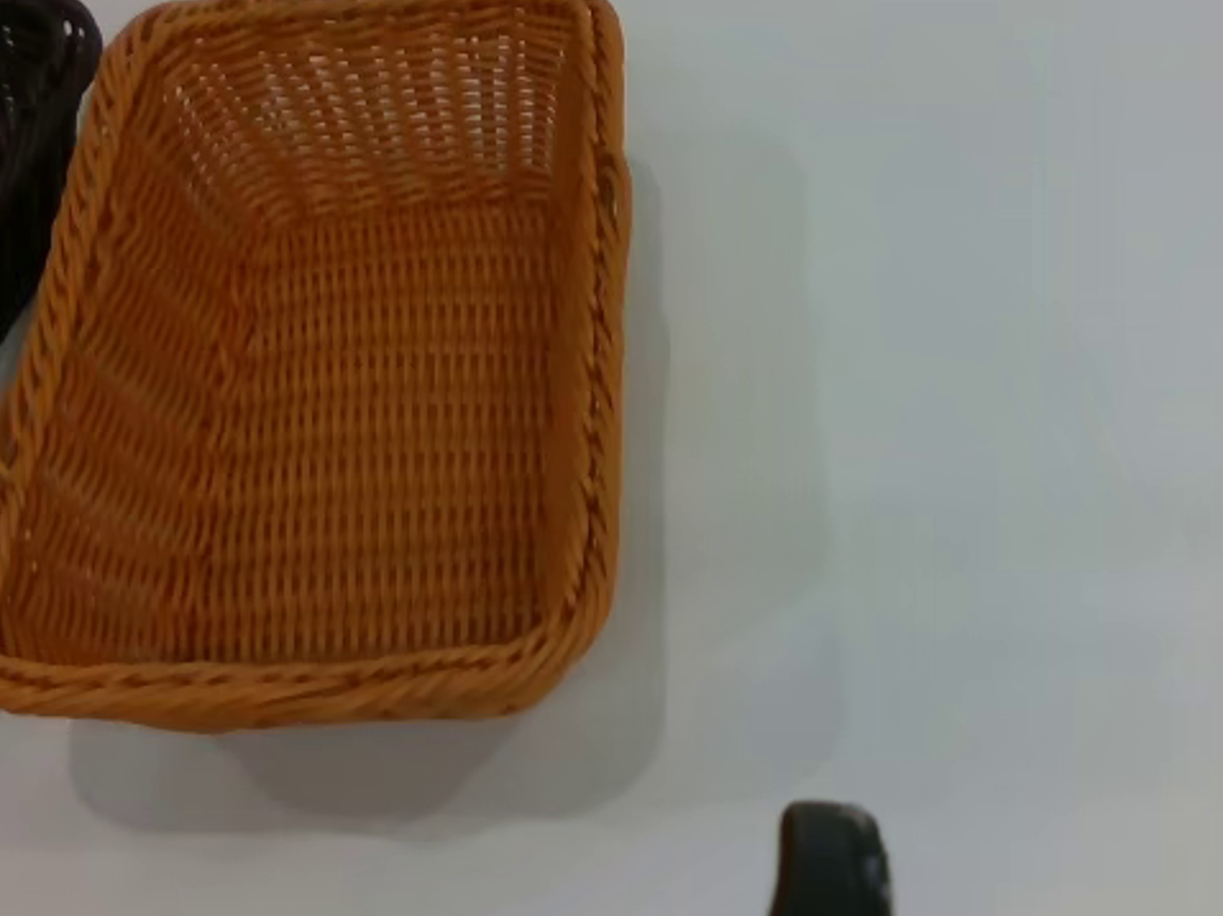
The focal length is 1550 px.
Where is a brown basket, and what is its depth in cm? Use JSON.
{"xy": [315, 349], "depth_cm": 60.8}
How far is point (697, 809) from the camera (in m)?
0.496
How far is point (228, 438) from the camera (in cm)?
58.7
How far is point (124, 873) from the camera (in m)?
0.502
